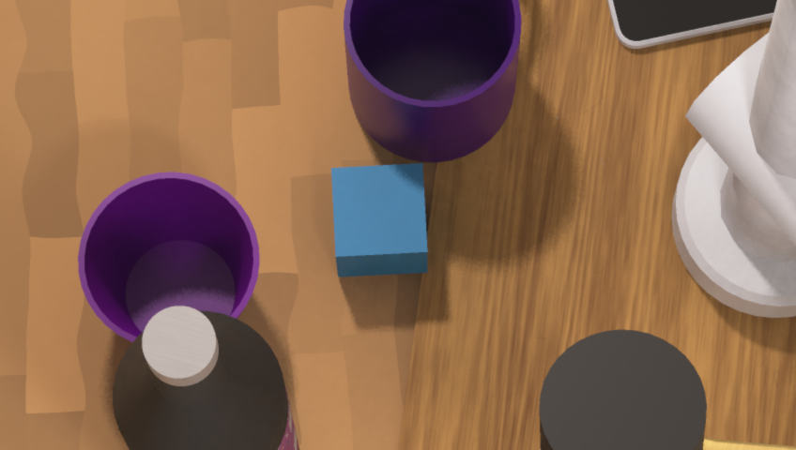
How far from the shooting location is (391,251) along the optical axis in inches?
61.00

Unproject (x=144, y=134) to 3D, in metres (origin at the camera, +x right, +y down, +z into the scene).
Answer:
(-0.129, -0.046, 1.614)

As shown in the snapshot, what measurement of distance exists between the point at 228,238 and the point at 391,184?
0.085 m

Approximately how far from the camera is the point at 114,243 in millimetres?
1558

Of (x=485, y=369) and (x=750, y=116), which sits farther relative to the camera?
(x=485, y=369)

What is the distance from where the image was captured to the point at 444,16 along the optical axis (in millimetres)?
1621

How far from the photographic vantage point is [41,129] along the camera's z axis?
161.5 cm

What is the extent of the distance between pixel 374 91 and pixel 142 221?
13.8 centimetres

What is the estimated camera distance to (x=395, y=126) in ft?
5.101

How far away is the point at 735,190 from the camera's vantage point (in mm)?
1502

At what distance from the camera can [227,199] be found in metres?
1.525

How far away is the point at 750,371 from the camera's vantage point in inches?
62.19

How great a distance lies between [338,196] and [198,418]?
0.783ft

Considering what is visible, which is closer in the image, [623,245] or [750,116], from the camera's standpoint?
[750,116]

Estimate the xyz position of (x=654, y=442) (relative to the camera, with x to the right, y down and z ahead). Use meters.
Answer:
(0.092, 0.078, 1.130)

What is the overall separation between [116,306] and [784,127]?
386mm
